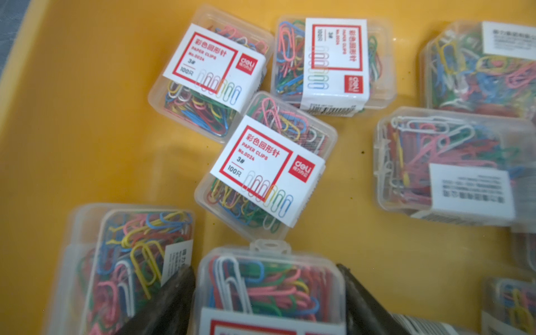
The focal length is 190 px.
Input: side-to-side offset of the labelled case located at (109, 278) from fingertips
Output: left 6.0 cm
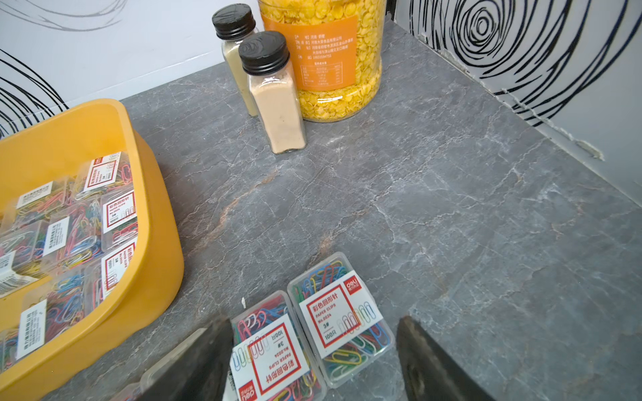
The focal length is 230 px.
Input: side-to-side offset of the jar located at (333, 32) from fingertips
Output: right 1.5 cm
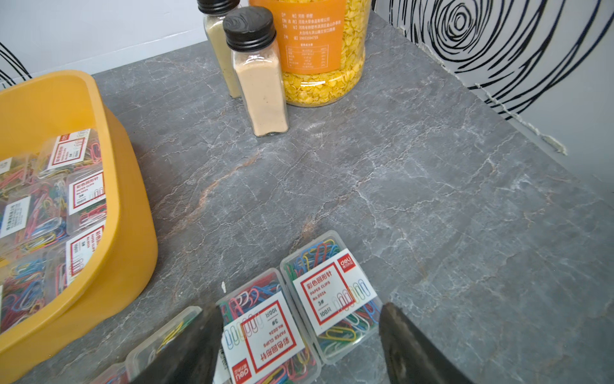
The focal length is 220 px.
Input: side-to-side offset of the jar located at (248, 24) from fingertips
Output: left 4.3 cm
